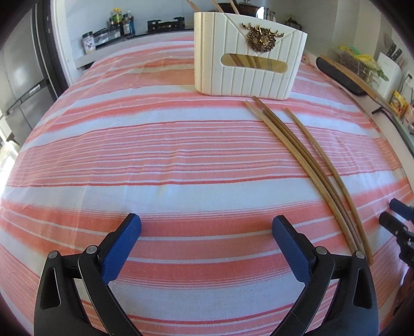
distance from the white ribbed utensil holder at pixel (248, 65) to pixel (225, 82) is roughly 4.2 cm
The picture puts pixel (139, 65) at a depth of 31.3 cm.
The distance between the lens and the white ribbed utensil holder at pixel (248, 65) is 17.5 cm.
